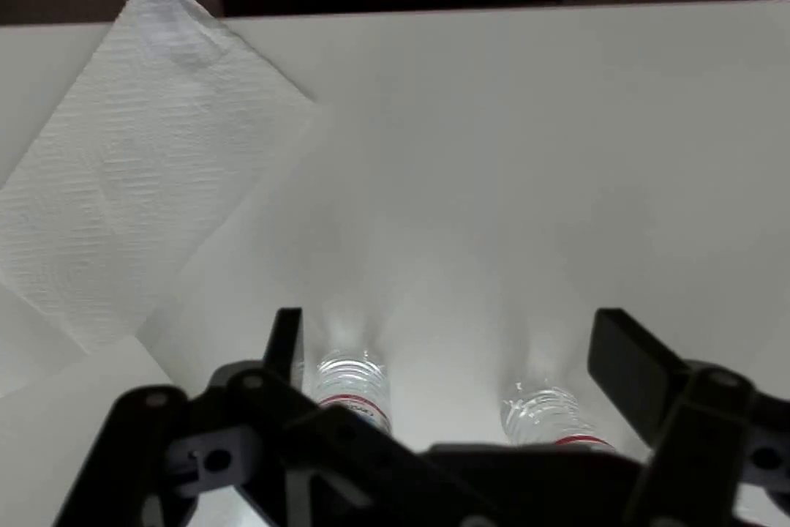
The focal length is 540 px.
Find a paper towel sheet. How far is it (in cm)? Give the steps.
Pixel: (178, 119)
Edge pixels: (43, 313), (236, 36)
Span in the image = √((236 - 43)² + (313 - 36)²) = 338 px
Real span ≈ 28.3 cm
Depth = focal length × real span / span in the image = 540 × 28.3 / 338 = 45.2 cm
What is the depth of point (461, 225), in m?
0.427
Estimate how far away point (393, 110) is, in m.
0.407
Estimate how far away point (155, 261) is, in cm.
44.5
